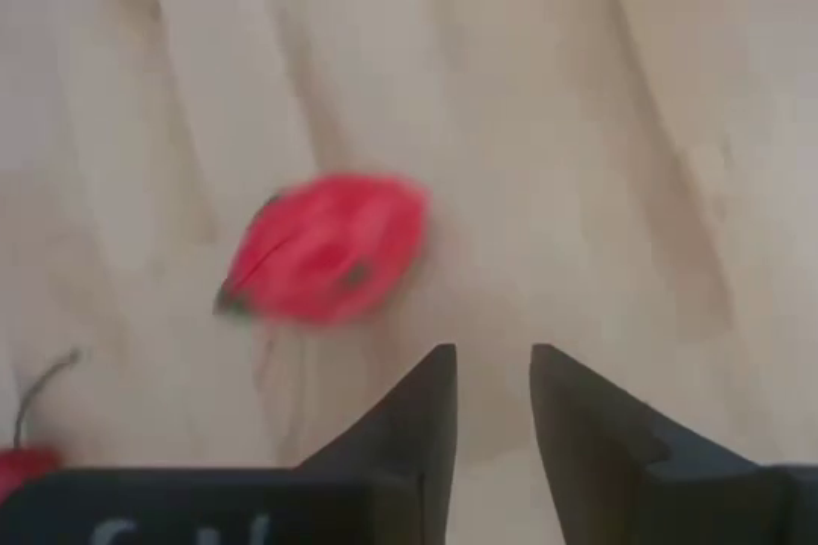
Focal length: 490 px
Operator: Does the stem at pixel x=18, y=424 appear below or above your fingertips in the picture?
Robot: Below.
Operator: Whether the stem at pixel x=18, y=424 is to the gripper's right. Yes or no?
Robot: No.
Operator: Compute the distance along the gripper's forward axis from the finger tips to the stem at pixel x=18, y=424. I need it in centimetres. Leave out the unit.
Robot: 6.5
